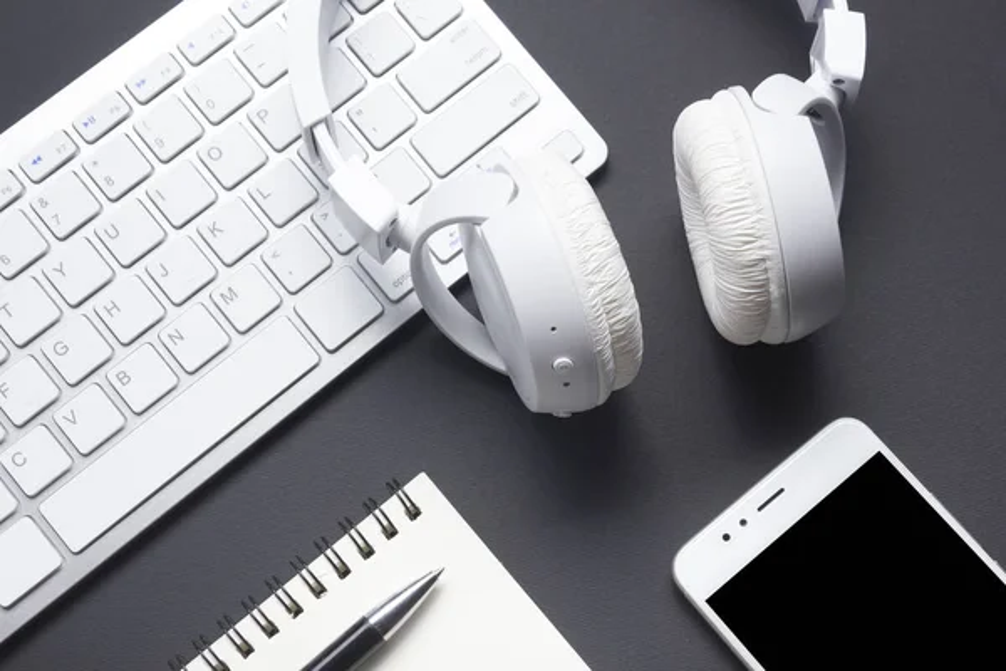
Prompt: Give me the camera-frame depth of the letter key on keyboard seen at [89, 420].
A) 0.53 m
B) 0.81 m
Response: A) 0.53 m

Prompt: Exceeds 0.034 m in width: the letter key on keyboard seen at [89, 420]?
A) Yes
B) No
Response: B) No

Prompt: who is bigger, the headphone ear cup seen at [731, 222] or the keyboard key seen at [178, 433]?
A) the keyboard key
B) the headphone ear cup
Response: A) the keyboard key

